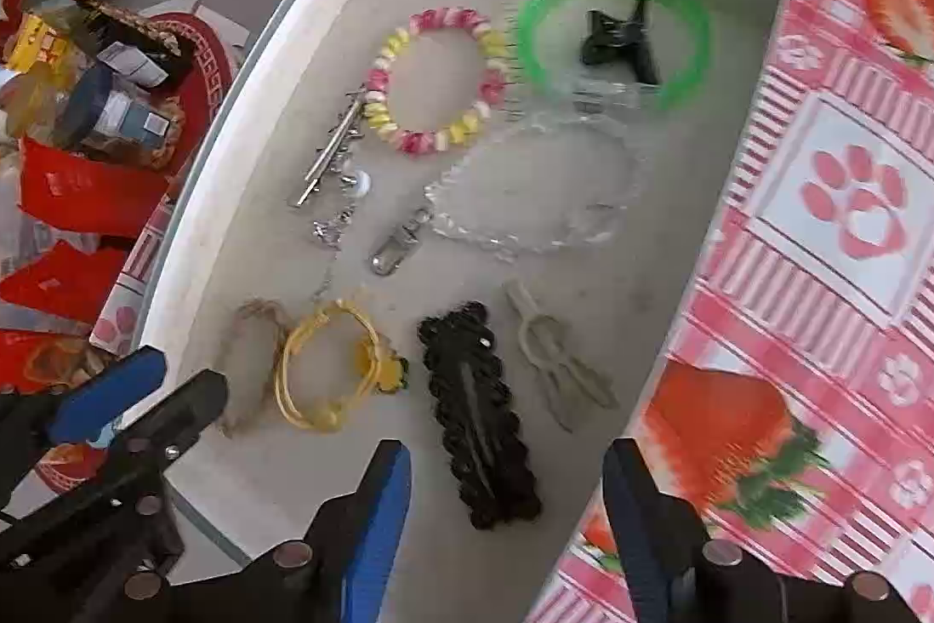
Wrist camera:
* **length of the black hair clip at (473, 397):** 0.078 metres
